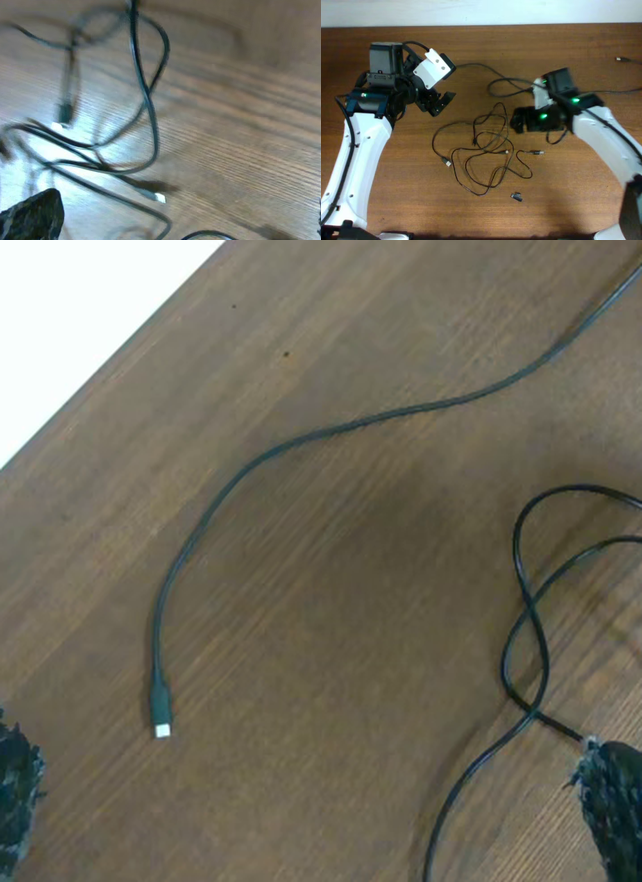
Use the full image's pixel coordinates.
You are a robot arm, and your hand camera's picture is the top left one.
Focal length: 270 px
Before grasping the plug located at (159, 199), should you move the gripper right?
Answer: No.
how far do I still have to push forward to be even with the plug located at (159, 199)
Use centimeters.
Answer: 8.6 cm.
